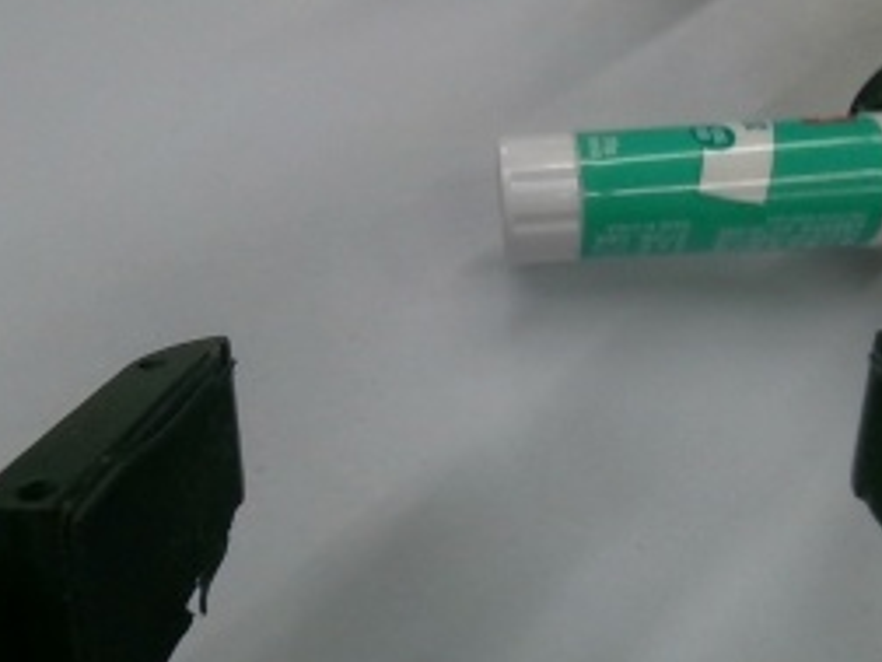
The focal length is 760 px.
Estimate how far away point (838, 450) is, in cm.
15.1
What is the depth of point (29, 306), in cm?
16.3
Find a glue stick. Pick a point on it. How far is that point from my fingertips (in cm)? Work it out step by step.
Where the fingertips would meet: pixel (534, 380), depth ≈ 11.4 cm
Glue stick: pixel (785, 183), depth ≈ 14.1 cm
Ahead = object depth - fingertip depth = 14.1 - 11.4 = 2.7 cm
Right of the fingertips ≈ 4.9 cm
Down from the fingertips ≈ -3.5 cm
Straight-line distance = sqrt(ahead^2 + right^2 + down^2) = sqrt(2.7^2 + 4.9^2 + (-3.5)^2) = 6.6 cm
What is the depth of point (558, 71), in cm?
20.7
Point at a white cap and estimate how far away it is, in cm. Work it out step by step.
Pixel: (537, 180)
Edges: (540, 138), (540, 260)
Apparent size = 260 - 138 = 122 px
Real size ≈ 2.4 cm
Depth = focal length * real size / apparent size = 760 * 2.4 / 122 = 15.0 cm
